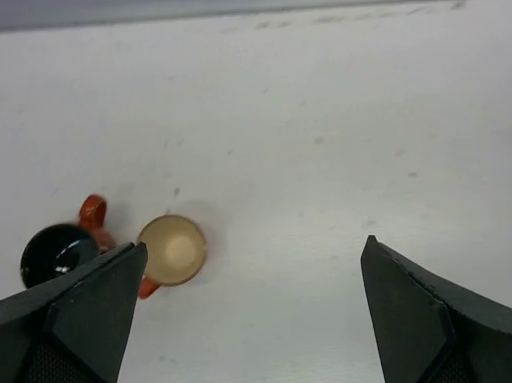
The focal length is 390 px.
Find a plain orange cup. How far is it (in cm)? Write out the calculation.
Location: (173, 238)
Edges: (171, 214), (172, 286)
Size in pixels = √((172 − 171)² + (286 − 214)²) = 72 px
Physical size ≈ 6.5 cm
Distance = focal length × physical size / size in pixels = 390 × 6.5 / 72 = 35.2 cm
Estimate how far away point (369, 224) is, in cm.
41.1
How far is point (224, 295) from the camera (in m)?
0.398
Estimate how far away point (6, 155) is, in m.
0.416
